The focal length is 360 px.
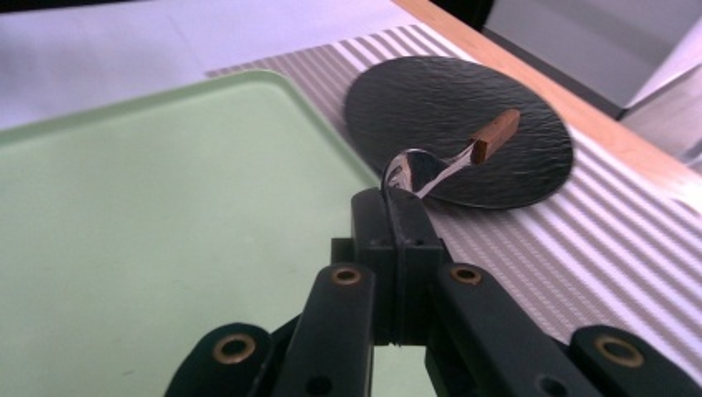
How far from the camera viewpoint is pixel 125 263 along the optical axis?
0.23m

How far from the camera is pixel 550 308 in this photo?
0.787 ft

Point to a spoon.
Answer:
[495, 138]

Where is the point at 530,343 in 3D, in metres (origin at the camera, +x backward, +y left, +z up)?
(-0.054, -0.027, -0.022)

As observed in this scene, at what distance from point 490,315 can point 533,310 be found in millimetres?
210

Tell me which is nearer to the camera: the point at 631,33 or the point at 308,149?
the point at 308,149

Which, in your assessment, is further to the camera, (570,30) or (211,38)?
(570,30)

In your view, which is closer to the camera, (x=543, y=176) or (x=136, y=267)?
(x=136, y=267)

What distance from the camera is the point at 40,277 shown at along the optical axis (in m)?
0.22

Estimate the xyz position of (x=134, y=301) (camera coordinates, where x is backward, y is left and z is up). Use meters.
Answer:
(-0.214, 0.129, -0.062)

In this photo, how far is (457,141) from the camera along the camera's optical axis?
325 millimetres

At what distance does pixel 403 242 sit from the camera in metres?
0.08

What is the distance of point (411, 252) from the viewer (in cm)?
8.2

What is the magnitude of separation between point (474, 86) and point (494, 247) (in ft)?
0.62

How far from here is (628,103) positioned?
1625 mm

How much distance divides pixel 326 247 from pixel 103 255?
14.4cm

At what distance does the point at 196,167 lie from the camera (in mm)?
284
